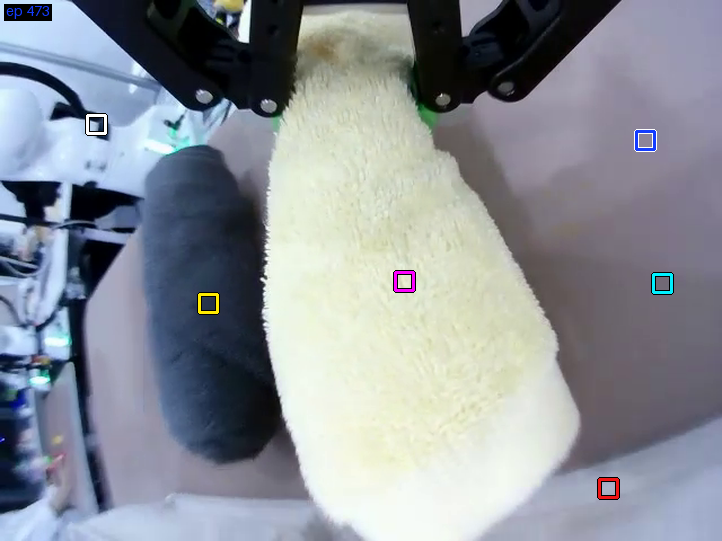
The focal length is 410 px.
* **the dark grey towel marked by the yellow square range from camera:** 0.223 m.
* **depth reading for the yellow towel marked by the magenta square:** 0.096 m.
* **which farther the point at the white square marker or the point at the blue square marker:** The point at the white square marker.
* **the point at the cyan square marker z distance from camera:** 0.129 m.
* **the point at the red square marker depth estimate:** 0.116 m.
